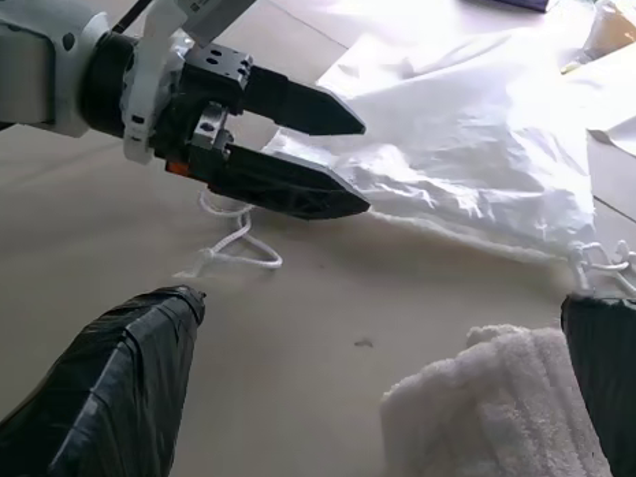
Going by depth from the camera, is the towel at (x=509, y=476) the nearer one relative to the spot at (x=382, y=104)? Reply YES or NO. YES
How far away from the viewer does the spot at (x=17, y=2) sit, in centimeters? 22.6 centimeters
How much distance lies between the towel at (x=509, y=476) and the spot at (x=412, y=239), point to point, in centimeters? 17.0 centimeters
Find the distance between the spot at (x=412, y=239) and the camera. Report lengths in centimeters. 29.4 centimeters
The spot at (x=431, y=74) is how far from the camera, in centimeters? 37.1 centimeters
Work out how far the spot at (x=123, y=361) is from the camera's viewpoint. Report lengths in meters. 0.069 meters
